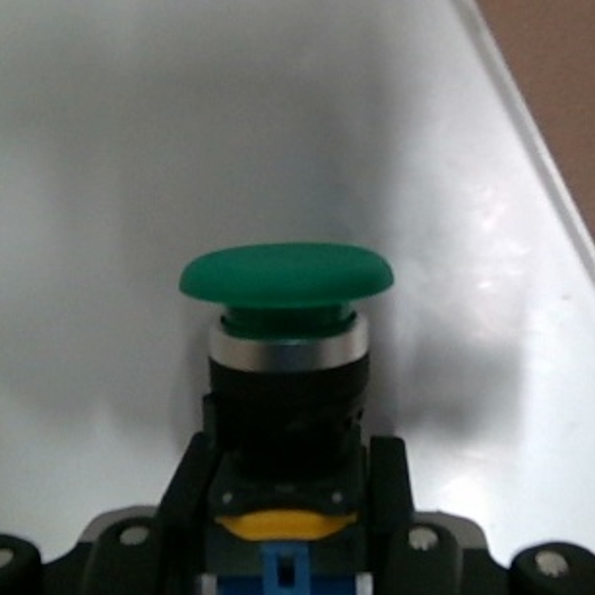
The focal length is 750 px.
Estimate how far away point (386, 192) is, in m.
0.172
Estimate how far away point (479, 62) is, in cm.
17.2
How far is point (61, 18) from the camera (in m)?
0.167
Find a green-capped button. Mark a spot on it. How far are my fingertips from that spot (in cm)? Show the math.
Where the fingertips would meet: at (302, 483), depth ≈ 16.4 cm
Green-capped button: at (280, 289), depth ≈ 13.8 cm
Ahead = object depth - fingertip depth = 13.8 - 16.4 = -2.6 cm
Right of the fingertips ≈ -0.2 cm
Down from the fingertips ≈ -4.5 cm
Straight-line distance = sqrt(ahead^2 + right^2 + down^2) = sqrt((-2.6)^2 + (-0.2)^2 + (-4.5)^2) = 5.2 cm
